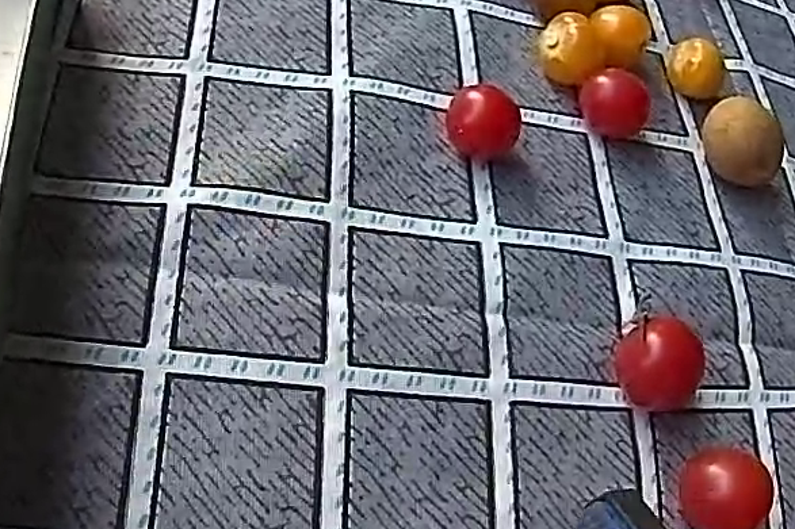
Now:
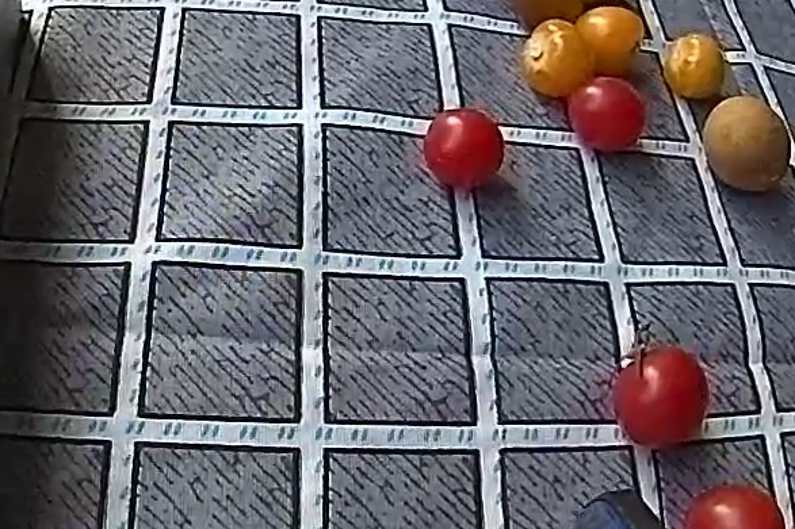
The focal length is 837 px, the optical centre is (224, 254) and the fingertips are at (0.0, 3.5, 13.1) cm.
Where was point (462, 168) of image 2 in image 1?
[480, 140]
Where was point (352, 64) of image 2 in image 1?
[379, 38]
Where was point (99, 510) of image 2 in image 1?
[129, 436]
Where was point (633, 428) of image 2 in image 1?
[633, 390]
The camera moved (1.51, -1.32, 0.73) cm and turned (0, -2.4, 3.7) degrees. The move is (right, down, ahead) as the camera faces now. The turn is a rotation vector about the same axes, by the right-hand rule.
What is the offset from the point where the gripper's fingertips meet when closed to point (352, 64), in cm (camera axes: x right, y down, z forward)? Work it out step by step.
Same point in image 1: (379, 38)
Lens distortion: small
With the camera's turn undone = (379, 38) rotated by (0, 2.4, -3.7) degrees = (401, 25)
Disparity in x = 401 - 352 = 49 px
Pixels from centre = 401 - 224 = 177 px
Depth = (focal length × move right - pixels from centre × move ahead) / disparity = (837 × 1.51 - 177 × 0.73) / 49 = (1263.87 - 129.21) / 49 = 1134.66 / 49 = 23.2 cm
Right of the camera ≈ 3.6 cm
Down from the camera ≈ -5.4 cm
Offset = (right, down, depth) - fingertips = (3.6, -5.4, 23.2) - (0.0, 3.5, 13.1) = (3.6, -8.9, 10.1) cm
Between the fingers? no
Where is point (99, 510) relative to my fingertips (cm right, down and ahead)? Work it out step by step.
Same point in image 1: (129, 436)
Lens distortion: small
With the camera's turn undone = (129, 436) rotated by (0, 2.4, -3.7) degrees = (176, 440)
Disparity in x = 176 - 99 = 77 px
Pixels from centre = 176 - 224 = -48 px
Depth = (focal length × move right - pixels from centre × move ahead) / disparity = (837 × 1.51 - (-48) × 0.73) / 77 = (1263.87 - (-35.04)) / 77 = 1298.91 / 77 = 16.9 cm
Right of the camera ≈ -2.6 cm
Down from the camera ≈ 5.4 cm
Offset = (right, down, depth) - fingertips = (-2.6, 5.4, 16.9) - (0.0, 3.5, 13.1) = (-2.6, 1.9, 3.8) cm
Between the fingers? no
